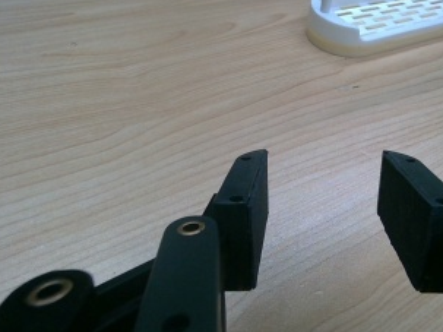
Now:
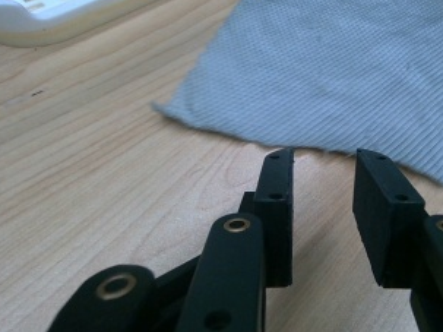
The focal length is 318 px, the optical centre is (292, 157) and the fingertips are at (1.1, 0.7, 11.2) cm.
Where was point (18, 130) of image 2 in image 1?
[350, 107]
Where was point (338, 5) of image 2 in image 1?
out of view
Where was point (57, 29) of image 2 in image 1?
[365, 49]
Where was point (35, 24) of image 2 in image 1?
[357, 42]
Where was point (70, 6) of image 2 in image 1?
[378, 36]
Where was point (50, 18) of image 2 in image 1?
[367, 40]
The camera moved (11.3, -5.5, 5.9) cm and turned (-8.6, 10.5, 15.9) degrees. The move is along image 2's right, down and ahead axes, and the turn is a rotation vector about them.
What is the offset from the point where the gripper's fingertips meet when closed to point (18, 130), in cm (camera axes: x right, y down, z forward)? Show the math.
Match in image 1: (350, 107)
Lens distortion: small
With the camera's turn undone = (350, 107) rotated by (8.6, -10.5, -15.9) degrees = (270, 52)
Disparity in x = 270 - 18 = 252 px
Pixels from centre = 270 - 292 = -22 px
Depth = (focal length · move right - pixels from centre · move ahead) / disparity = (318 · 11.3 - (-22) · 5.9) / 252 = (3593.4 - (-129.8)) / 252 = 3723.2 / 252 = 14.8 cm
Right of the camera ≈ -12.9 cm
Down from the camera ≈ -1.3 cm
From the fingertips = (right, down, depth) - fingertips = (-12.9, -1.3, 14.8) - (1.1, 0.7, 11.2) = (-14.0, -2.0, 3.6) cm
Would the fingertips close on that exact spot? no
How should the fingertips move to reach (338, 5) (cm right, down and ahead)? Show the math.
Match in image 1: out of view, so can't triangulate
Depth by eye ≈ 21.8 cm
Right of the camera = (x - centre x) · depth / focal length = (338 - 292) · 21.8 / 318 = 3.2 cm
Down from the camera = (y - centre y) · depth / focal length = (5 - 157) · 21.8 / 318 = -10.4 cm
From the fingertips = (right, down, depth) - fingertips = (3.2, -10.4, 21.8) - (1.1, 0.7, 11.2) = (2.1, -11.1, 10.6) cm
Would the fingertips close on that exact spot? no
